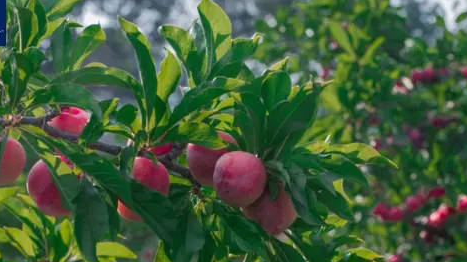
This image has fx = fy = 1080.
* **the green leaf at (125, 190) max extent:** 13.2 cm
